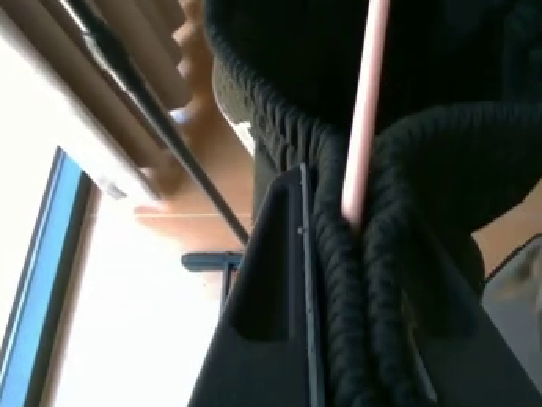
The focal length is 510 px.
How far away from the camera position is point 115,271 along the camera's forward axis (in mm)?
1323

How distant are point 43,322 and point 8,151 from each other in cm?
42.9

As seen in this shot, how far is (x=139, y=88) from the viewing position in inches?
24.14

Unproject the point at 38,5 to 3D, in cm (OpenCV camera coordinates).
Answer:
(-37.0, -31.6, 83.9)

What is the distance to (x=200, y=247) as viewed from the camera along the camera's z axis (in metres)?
1.305

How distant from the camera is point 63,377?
1.235m

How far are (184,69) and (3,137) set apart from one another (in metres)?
0.535

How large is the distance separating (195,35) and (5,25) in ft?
2.848

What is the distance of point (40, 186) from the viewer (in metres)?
1.384

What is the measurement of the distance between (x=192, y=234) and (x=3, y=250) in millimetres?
455

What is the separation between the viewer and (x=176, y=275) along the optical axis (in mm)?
1286

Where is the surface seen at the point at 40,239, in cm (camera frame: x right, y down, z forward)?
(-57.9, 9.1, 132.0)

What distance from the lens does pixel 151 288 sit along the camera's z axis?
4.218 feet

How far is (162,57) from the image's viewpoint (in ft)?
4.263

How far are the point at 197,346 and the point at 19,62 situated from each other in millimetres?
705

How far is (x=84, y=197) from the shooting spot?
4.595ft

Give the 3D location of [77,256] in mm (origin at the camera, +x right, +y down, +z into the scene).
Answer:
(-501, 140, 1361)
